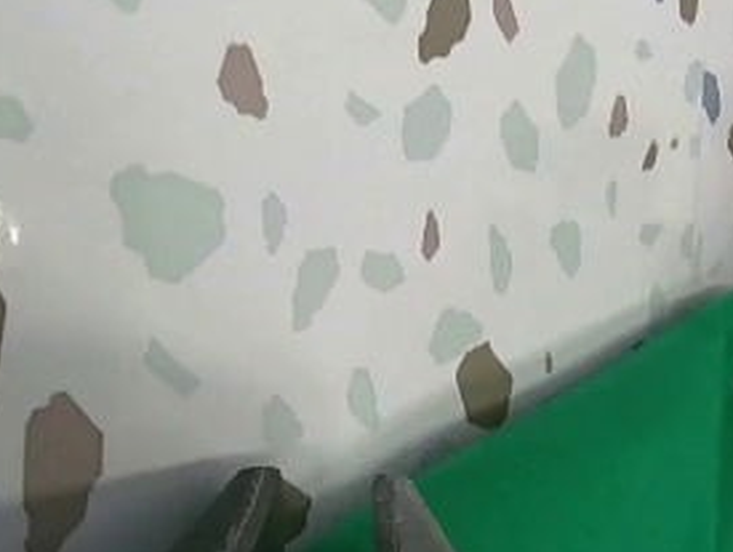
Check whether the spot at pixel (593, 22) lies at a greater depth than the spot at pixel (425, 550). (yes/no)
yes
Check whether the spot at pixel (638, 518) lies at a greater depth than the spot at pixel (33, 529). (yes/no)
yes
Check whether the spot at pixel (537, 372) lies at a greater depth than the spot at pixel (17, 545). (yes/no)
yes
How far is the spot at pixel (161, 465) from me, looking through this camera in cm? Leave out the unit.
13.9
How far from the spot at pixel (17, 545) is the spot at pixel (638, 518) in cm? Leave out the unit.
13.2
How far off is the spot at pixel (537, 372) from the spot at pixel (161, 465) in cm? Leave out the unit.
10.2
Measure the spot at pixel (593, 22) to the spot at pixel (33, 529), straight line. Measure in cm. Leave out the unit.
16.1
